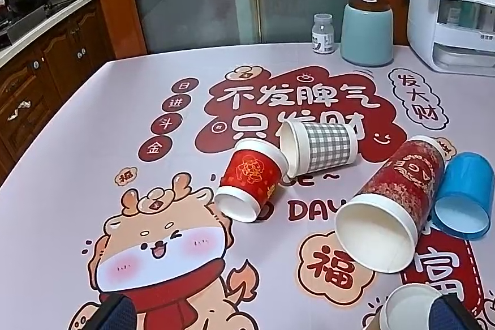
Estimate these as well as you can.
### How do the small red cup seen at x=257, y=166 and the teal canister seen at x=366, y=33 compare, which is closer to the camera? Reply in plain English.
Between the small red cup seen at x=257, y=166 and the teal canister seen at x=366, y=33, the one closer to the camera is the small red cup.

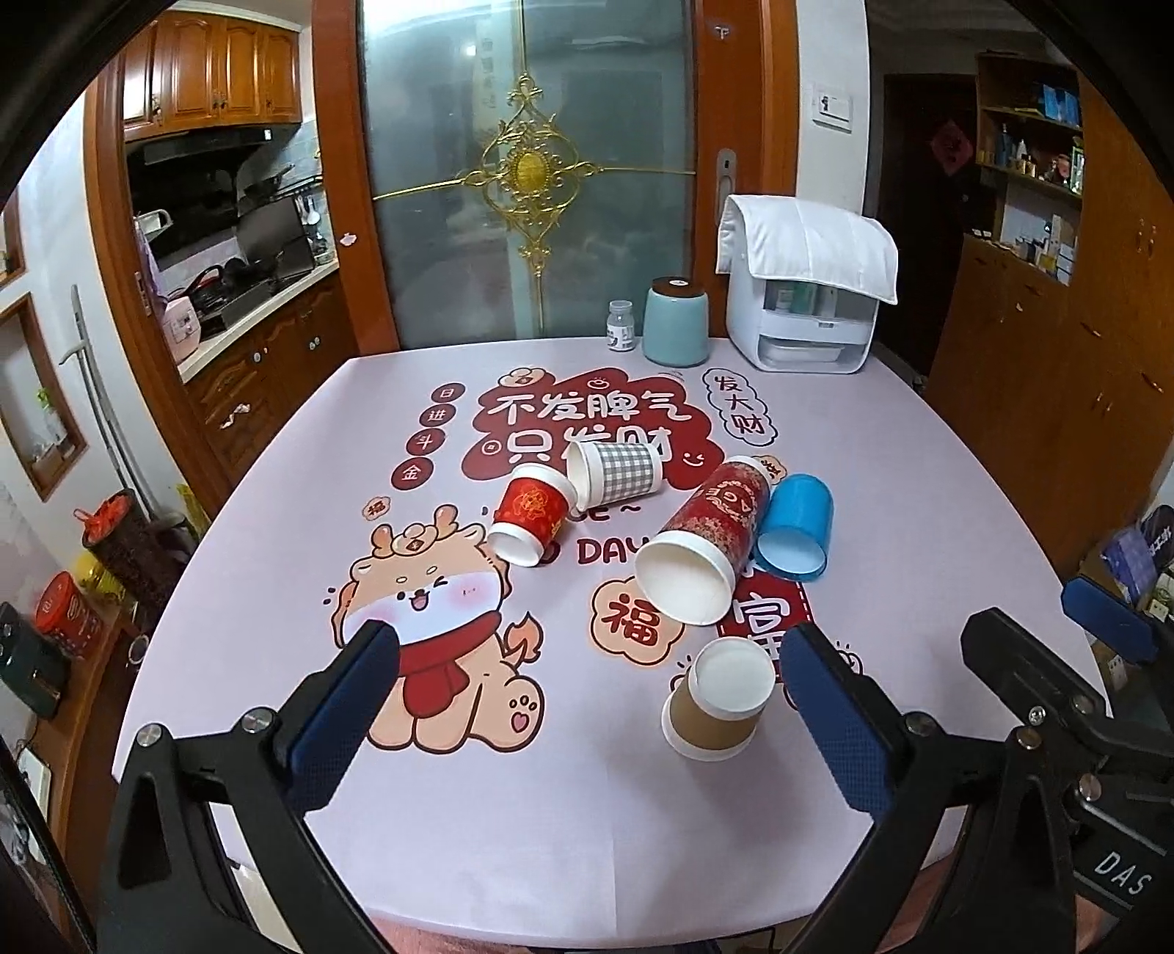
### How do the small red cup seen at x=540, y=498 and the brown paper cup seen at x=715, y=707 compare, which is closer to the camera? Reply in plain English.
Between the small red cup seen at x=540, y=498 and the brown paper cup seen at x=715, y=707, the one closer to the camera is the brown paper cup.

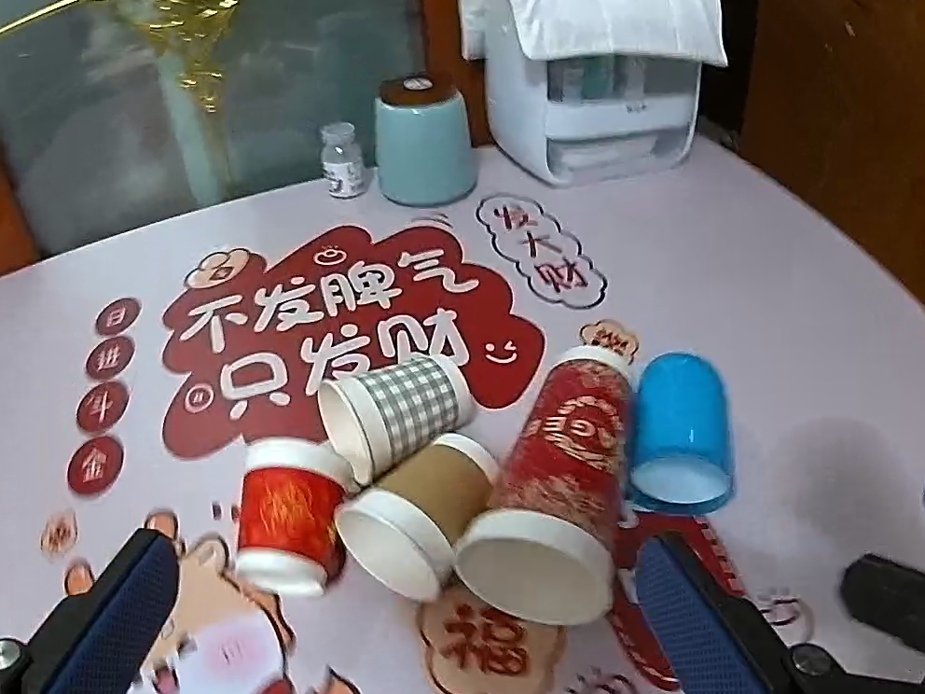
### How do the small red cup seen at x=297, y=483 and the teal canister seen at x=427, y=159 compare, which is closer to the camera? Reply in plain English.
Between the small red cup seen at x=297, y=483 and the teal canister seen at x=427, y=159, the one closer to the camera is the small red cup.

